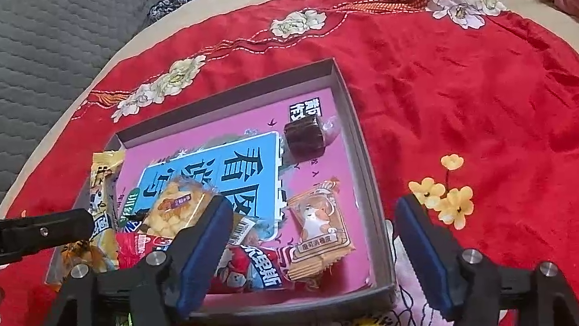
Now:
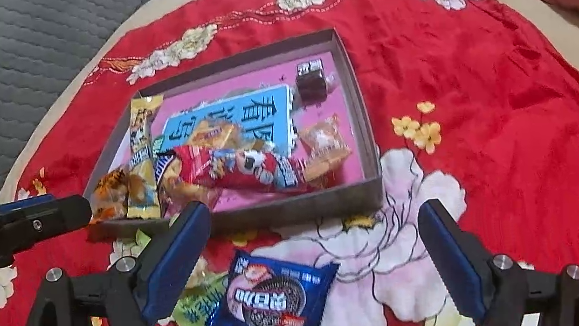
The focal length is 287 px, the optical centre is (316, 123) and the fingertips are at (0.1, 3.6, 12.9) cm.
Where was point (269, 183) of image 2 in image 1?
[240, 286]
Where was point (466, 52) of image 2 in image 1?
[495, 81]
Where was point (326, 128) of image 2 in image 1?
[319, 205]
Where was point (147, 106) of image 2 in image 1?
[108, 163]
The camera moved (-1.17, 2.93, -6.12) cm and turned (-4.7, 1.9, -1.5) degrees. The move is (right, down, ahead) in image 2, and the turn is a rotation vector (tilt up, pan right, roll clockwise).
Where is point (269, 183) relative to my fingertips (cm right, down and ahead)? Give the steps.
Same point in image 1: (240, 286)
Lens distortion: too large to triangulate
Depth by eye: about 18.9 cm
Right of the camera = (x - centre x) * depth / focal length = (269 - 316) * 18.9 / 287 = -3.1 cm
Down from the camera = (y - centre y) * depth / focal length = (183 - 123) * 18.9 / 287 = 4.0 cm
Offset = (right, down, depth) - fingertips = (-3.1, 4.0, 18.9) - (0.1, 3.6, 12.9) = (-3.2, 0.4, 6.0) cm
Between the fingers? no
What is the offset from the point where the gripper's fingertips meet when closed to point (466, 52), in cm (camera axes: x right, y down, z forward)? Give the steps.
Same point in image 1: (495, 81)
Lens distortion: too large to triangulate
Depth by eye: about 28.8 cm
Right of the camera: about 17.2 cm
Down from the camera: about -8.2 cm
Offset = (right, down, depth) - fingertips = (17.2, -8.2, 28.8) - (0.1, 3.6, 12.9) = (17.1, -11.8, 15.9) cm
Between the fingers? no
